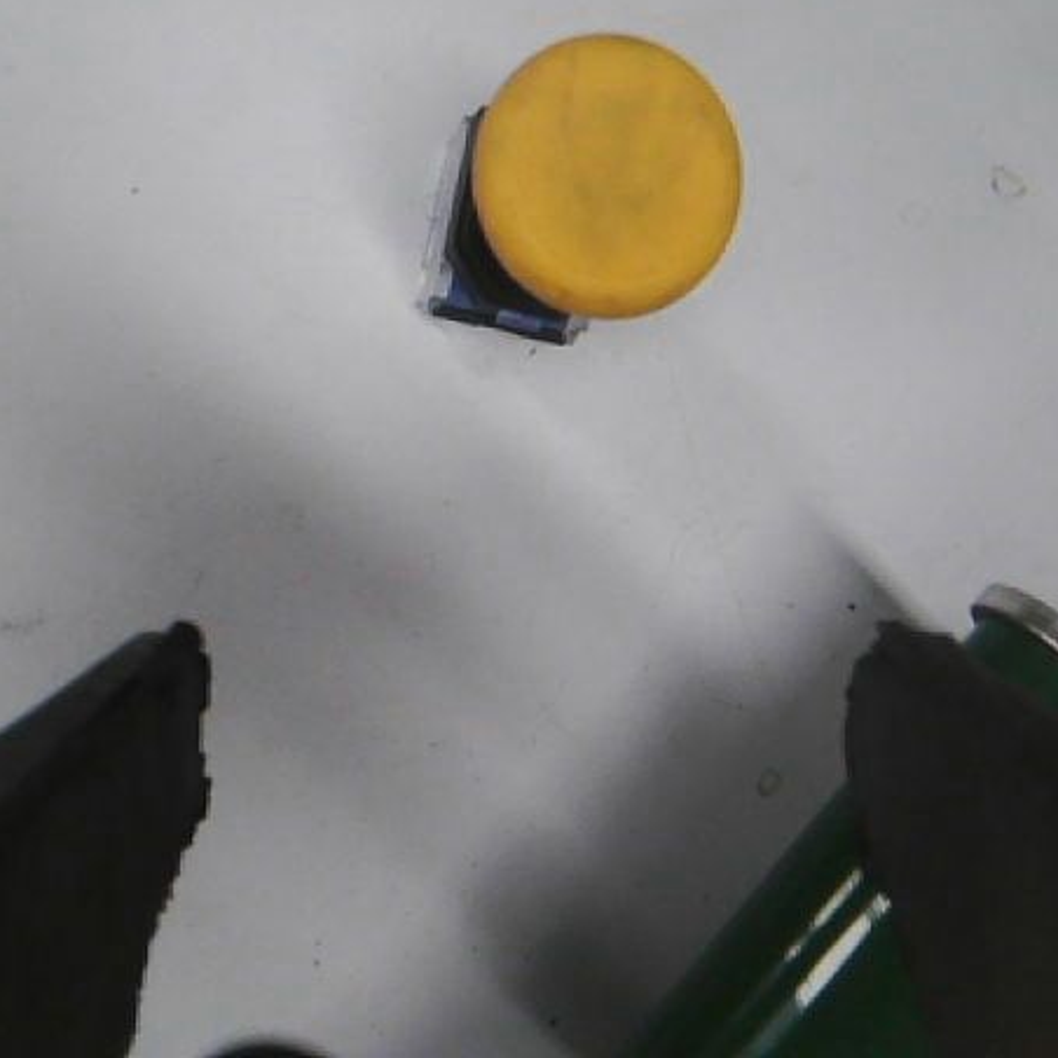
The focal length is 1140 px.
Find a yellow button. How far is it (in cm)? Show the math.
Position in the image: (607, 155)
Opposite edges: (607, 36), (607, 317)
Span in pixels = 317 - 36 = 281 px
Real span ≈ 3.8 cm
Distance = focal length × real span / span in pixels = 1140 × 3.8 / 281 = 15.4 cm
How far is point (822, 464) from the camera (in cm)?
24.8
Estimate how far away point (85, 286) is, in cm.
21.1
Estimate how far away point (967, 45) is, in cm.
25.0
